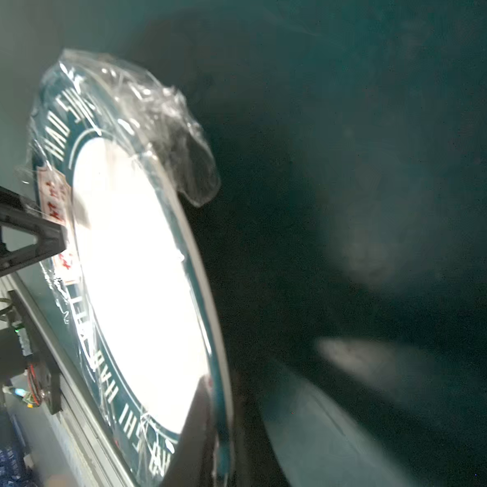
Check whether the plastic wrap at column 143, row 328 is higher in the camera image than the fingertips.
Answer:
Yes
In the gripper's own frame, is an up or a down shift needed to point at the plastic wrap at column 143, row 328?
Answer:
Down
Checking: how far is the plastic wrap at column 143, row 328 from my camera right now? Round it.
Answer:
6 in
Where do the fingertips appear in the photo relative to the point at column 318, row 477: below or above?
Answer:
Above
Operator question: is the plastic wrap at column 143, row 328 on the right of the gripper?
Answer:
No
